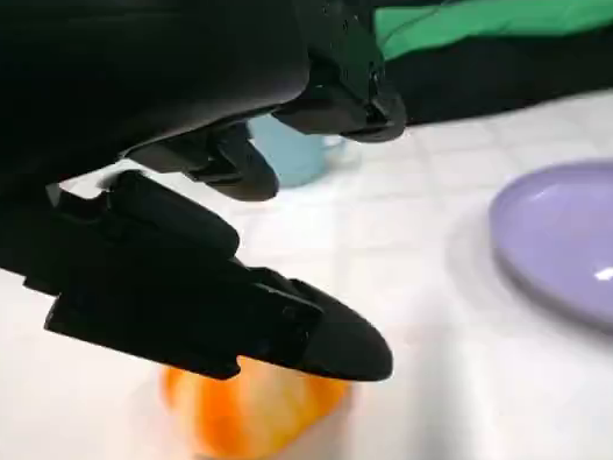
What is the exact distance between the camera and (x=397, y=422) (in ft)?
0.795

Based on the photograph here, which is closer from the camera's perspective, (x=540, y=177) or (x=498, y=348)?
(x=498, y=348)

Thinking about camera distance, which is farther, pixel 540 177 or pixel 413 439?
pixel 540 177

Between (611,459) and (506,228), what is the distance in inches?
6.72

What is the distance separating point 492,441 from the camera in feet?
0.732

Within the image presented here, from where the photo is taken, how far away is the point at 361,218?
16.24 inches

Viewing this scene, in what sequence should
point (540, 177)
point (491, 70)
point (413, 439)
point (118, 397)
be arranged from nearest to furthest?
point (413, 439)
point (118, 397)
point (540, 177)
point (491, 70)

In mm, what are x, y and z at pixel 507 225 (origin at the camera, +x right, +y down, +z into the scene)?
(152, -4, 343)

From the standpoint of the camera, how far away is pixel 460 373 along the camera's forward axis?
0.259 meters

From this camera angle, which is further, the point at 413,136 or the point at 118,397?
the point at 413,136

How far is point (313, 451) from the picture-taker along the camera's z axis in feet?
0.781

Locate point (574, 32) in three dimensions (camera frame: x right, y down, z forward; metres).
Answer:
(0.309, -0.229, 0.508)

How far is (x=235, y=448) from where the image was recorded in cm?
22.4

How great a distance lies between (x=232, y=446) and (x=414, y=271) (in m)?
0.179

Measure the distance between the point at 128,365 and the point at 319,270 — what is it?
151 mm

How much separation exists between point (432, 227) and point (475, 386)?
0.157 m

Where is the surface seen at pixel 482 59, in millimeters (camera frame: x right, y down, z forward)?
(210, -204, 534)

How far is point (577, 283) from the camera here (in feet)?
0.960

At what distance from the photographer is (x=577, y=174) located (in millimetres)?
374

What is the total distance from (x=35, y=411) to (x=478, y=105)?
530 millimetres

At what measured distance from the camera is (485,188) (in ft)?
1.368

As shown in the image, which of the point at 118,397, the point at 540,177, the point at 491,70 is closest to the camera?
the point at 118,397

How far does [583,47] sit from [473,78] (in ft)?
0.429
